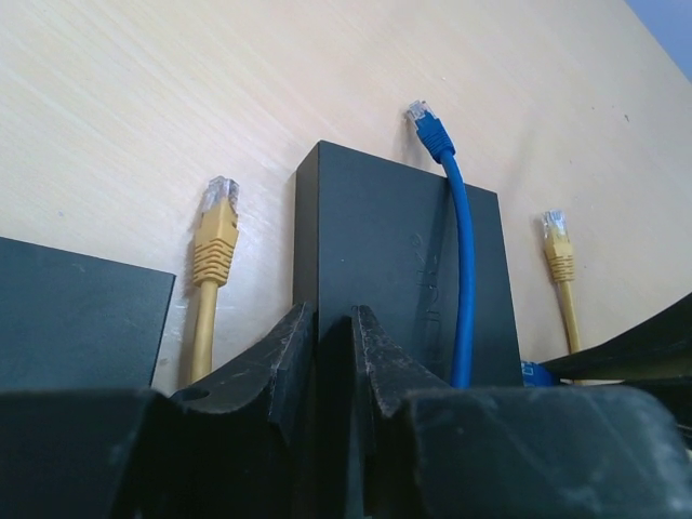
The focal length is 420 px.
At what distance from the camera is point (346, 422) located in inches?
5.03

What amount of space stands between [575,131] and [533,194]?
0.089 m

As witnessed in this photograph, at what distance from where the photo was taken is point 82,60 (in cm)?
14.6

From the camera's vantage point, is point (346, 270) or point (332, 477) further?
point (346, 270)

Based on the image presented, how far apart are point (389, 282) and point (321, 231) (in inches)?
1.21

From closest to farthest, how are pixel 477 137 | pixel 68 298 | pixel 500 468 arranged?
pixel 500 468 → pixel 68 298 → pixel 477 137

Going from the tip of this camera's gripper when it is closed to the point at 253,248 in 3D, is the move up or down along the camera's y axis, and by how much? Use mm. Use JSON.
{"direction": "up", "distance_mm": 23}

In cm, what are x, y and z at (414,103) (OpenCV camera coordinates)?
(3.3, -8.1, 21.0)

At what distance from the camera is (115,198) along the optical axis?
138 mm

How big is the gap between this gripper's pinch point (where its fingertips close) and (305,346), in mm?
34

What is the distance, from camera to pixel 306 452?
0.396 feet

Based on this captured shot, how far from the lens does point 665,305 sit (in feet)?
0.976

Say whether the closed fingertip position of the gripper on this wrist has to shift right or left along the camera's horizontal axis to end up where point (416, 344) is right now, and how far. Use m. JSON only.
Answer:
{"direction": "right", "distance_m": 0.030}

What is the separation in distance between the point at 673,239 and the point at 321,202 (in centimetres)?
32.5

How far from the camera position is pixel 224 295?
0.484 feet

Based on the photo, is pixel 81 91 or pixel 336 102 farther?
pixel 336 102

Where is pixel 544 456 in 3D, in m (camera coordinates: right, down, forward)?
(0.014, 0.014, 0.031)

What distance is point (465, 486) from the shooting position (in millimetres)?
30

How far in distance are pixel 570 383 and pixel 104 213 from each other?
0.219m

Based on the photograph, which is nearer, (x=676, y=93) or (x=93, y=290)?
(x=93, y=290)

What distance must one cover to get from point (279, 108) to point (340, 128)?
0.029 meters

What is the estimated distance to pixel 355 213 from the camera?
6.09 inches

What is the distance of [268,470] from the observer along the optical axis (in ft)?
0.208

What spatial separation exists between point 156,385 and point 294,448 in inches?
2.34

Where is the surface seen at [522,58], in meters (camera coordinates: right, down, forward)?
(0.123, -0.146, 0.296)

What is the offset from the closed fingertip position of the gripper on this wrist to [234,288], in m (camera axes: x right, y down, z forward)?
(-0.035, -0.008, 0.000)

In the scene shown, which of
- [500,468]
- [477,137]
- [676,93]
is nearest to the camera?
[500,468]
